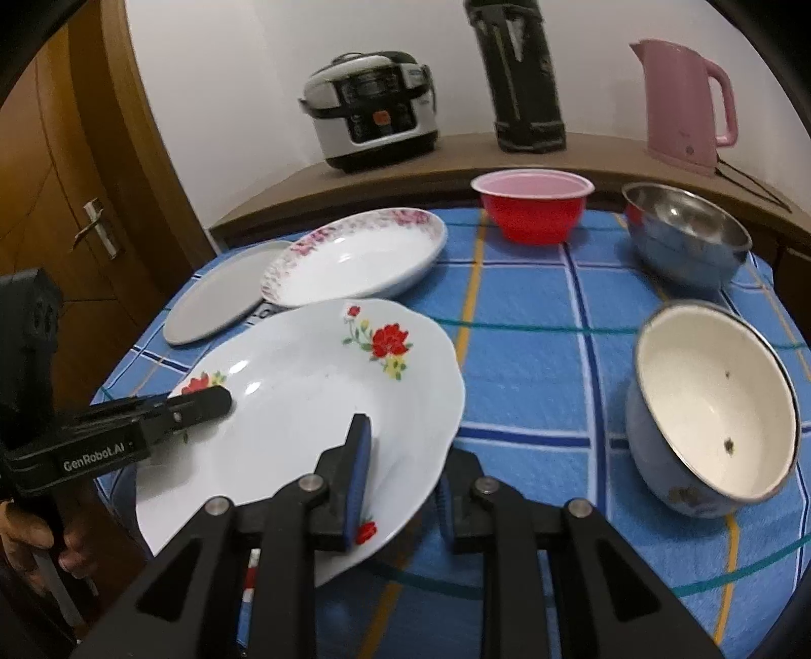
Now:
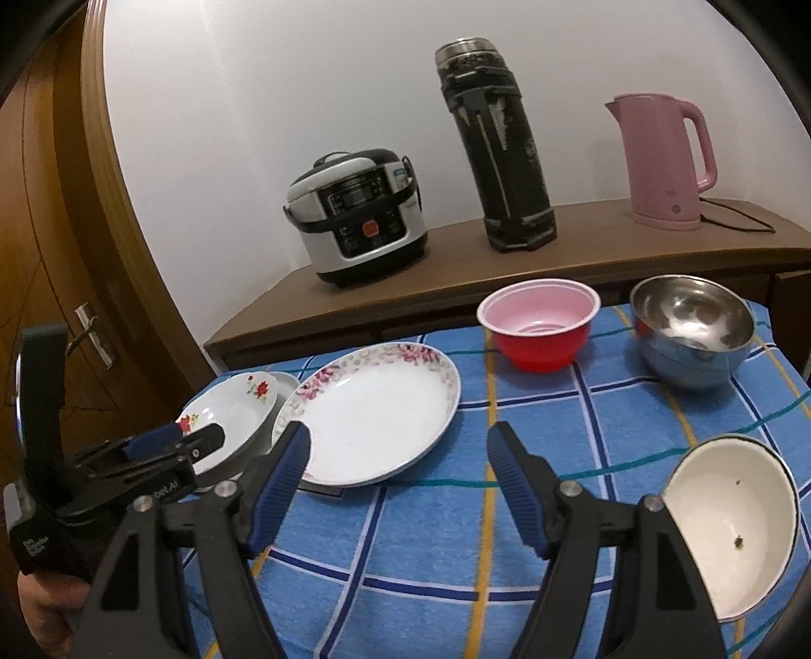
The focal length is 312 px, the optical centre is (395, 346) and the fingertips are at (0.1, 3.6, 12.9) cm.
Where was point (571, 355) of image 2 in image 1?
[561, 232]
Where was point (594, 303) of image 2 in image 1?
[587, 187]
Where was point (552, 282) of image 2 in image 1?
[551, 172]
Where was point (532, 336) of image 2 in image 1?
[521, 198]
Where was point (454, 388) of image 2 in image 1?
[441, 240]
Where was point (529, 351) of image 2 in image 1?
[517, 215]
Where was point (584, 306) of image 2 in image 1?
[577, 188]
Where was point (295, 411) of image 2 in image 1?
[287, 264]
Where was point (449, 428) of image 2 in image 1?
[430, 274]
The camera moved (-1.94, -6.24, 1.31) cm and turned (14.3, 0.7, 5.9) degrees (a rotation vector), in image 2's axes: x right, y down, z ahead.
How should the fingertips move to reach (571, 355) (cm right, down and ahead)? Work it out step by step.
Same point in image 1: (561, 232)
Lens distortion: too large to triangulate
Estimated depth ≈ 23.8 cm
Right of the camera ≈ 15.1 cm
Down from the camera ≈ 0.7 cm
Offset = (right, down, depth) − fingertips = (15.1, 0.7, 23.8) − (0.1, 3.6, 12.9) = (15.0, -2.9, 10.9) cm
Between the fingers? no
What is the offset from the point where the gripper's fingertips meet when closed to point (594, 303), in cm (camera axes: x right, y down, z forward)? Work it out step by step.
Same point in image 1: (587, 187)
Lens distortion: too large to triangulate
Estimated depth ≈ 23.5 cm
Right of the camera ≈ 17.7 cm
Down from the camera ≈ -3.9 cm
Offset = (right, down, depth) − fingertips = (17.7, -3.9, 23.5) − (0.1, 3.6, 12.9) = (17.6, -7.5, 10.6) cm
Between the fingers? no
